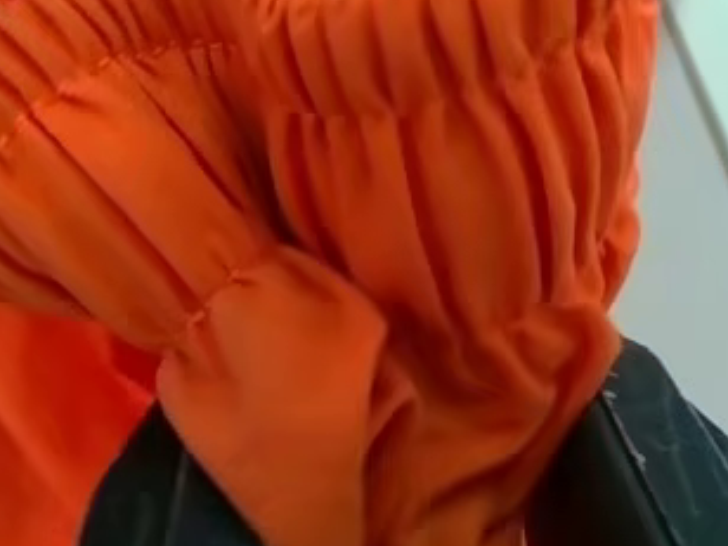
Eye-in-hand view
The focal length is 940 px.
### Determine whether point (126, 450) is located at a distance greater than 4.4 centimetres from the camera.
yes

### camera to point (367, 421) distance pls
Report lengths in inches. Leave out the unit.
2.4

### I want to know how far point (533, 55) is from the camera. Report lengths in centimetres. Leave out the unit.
6.1

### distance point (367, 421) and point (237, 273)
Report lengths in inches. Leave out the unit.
0.5

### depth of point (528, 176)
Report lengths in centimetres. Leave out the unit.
6.3

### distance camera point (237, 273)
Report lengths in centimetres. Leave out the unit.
6.4

